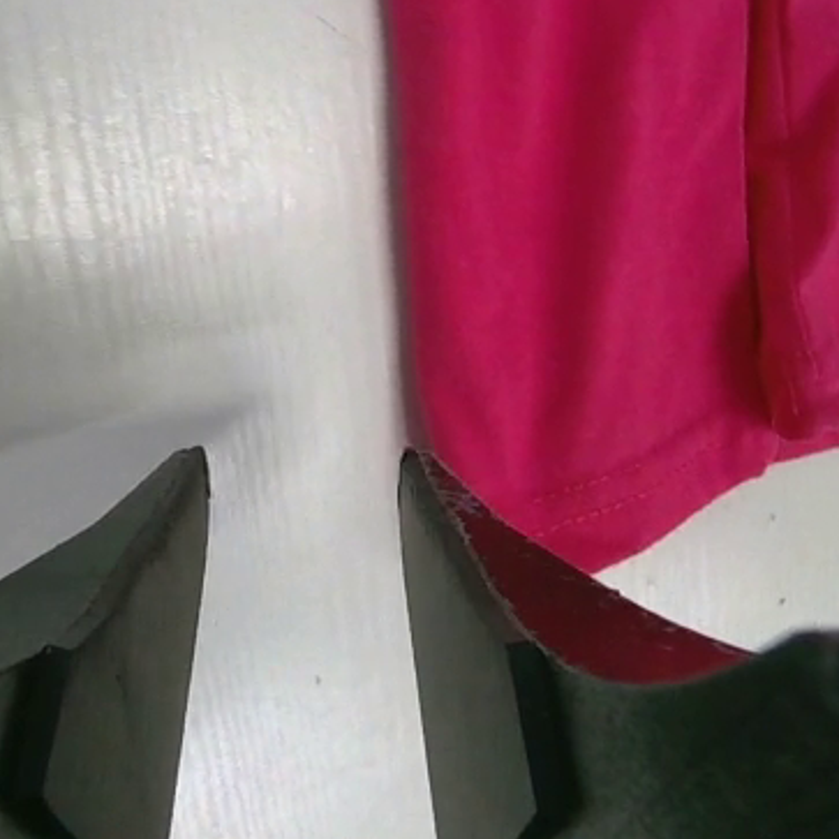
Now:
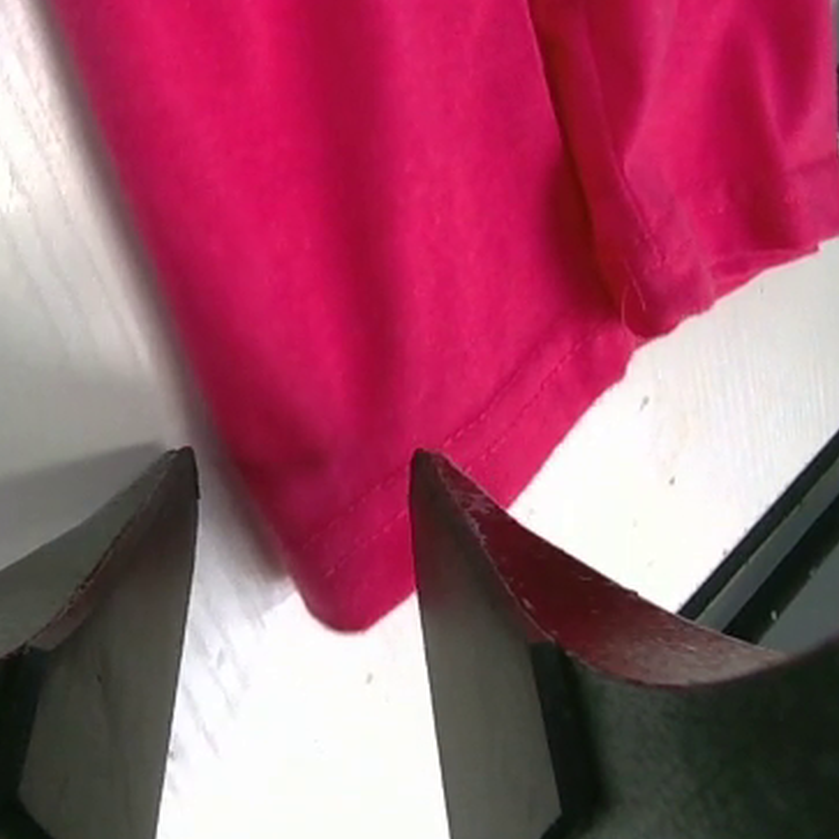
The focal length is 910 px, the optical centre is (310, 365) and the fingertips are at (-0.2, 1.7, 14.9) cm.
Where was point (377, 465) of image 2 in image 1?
[544, 482]
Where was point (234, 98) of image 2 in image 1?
[505, 161]
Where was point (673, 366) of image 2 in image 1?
[806, 494]
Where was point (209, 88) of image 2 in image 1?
[490, 149]
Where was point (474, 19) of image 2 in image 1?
[699, 145]
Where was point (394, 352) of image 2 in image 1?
[578, 390]
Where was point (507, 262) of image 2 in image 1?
[683, 347]
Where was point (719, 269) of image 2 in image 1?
out of view
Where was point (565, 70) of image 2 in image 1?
[763, 202]
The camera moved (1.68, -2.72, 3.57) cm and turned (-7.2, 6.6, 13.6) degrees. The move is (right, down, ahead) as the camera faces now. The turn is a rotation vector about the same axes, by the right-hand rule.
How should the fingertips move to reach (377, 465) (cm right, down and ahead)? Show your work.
In image 1: (544, 482)
Lens distortion: small
Without the rotation = (544, 482) rotated by (7.2, -6.6, -13.6) degrees = (442, 322)
Shift in y = 322 - 465 = -143 px
Pixels from centre = 322 - 365 = -43 px
Depth = (focal length * move down - pixels from centre * move ahead) / shift = (910 * (-2.72) - (-43) * 3.57) / (-143) = (-2475.2 - (-153.51)) / (-143) = -2321.69 / (-143) = 16.2 cm
Right of the camera = (x - centre x) * depth / focal length = (377 - 310) * 16.2 / 910 = 1.2 cm
Down from the camera = (y - centre y) * depth / focal length = (465 - 365) * 16.2 / 910 = 1.8 cm
From the fingertips = (right, down, depth) - fingertips = (1.2, 1.8, 16.2) - (-0.2, 1.7, 14.9) = (1.4, 0.1, 1.3) cm
Would the fingertips close on that exact spot? maybe
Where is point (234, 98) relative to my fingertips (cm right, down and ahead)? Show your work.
In image 1: (505, 161)
Lens distortion: small
Without the rotation = (505, 161) rotated by (7.2, -6.6, -13.6) degrees = (336, 12)
Shift in x = 336 - 234 = 102 px
Pixels from centre = 336 - 310 = 26 px
Depth = (focal length * move right - pixels from centre * move ahead) / shift = (910 * 1.68 - 26 * 3.57) / 102 = (1528.8 - 92.82) / 102 = 1435.98 / 102 = 14.1 cm
Right of the camera = (x - centre x) * depth / focal length = (234 - 310) * 14.1 / 910 = -1.2 cm
Down from the camera = (y - centre y) * depth / focal length = (98 - 365) * 14.1 / 910 = -4.1 cm
From the fingertips = (right, down, depth) - fingertips = (-1.2, -4.1, 14.1) - (-0.2, 1.7, 14.9) = (-1.0, -5.8, -0.8) cm
Would the fingertips close on that exact spot? no
